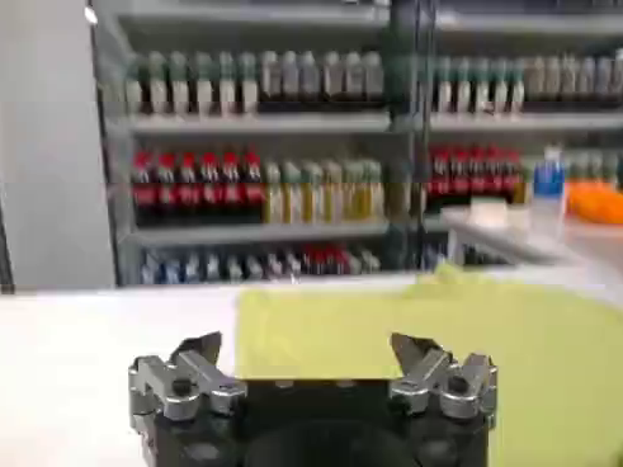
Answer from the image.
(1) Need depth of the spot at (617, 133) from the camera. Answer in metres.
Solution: 1.749 m
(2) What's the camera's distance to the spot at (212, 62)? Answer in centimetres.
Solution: 131.1 cm
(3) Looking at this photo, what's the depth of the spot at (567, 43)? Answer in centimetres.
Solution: 169.2 cm
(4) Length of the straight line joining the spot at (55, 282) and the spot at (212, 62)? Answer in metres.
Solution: 1.236 m
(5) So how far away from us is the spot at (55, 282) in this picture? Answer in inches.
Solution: 70.9 in
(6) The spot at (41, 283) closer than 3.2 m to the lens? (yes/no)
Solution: yes
